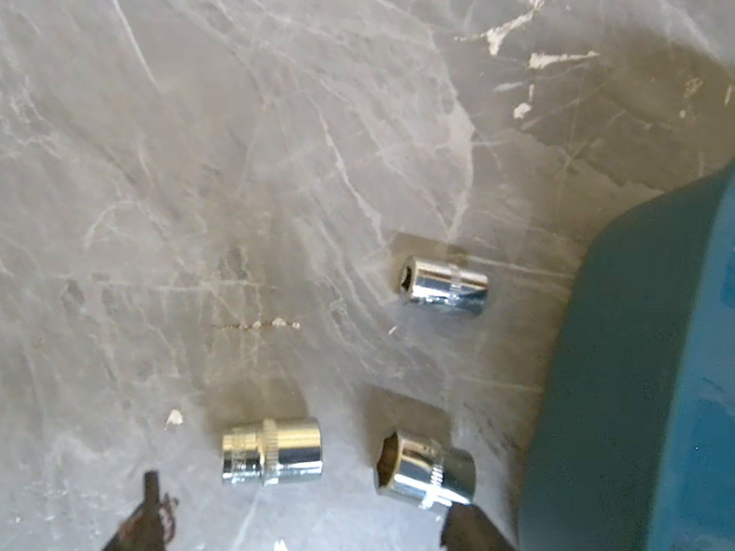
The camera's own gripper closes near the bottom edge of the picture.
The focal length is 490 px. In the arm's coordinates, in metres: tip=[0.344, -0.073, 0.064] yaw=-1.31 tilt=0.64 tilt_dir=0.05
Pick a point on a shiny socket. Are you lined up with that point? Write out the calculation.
Shiny socket: pixel (270, 448)
Spot straight below the gripper: (274, 465)
Gap right in the picture: about -0.002 m
Gap up in the picture: about 0.005 m
Picture right, in the arm's axes = (cos(yaw), sin(yaw)) = (cos(-1.31), sin(-1.31)) = (0.258, -0.966)
Picture up, in the arm's axes = (-sin(yaw), cos(yaw)) = (0.966, 0.258)
Move = gap right * picture right + gap up * picture up = -0.002 * (0.258, -0.966) + 0.005 * (0.966, 0.258) = (0.004, 0.003) m
Target = tip + move = (0.344, -0.073) + (0.004, 0.003) = (0.348, -0.070) m
Distance to move = sqrt(0.004^2 + 0.003^2) = 0.005 m
Lined up (within 0.02 m)? 0.005 < 0.02, so yes
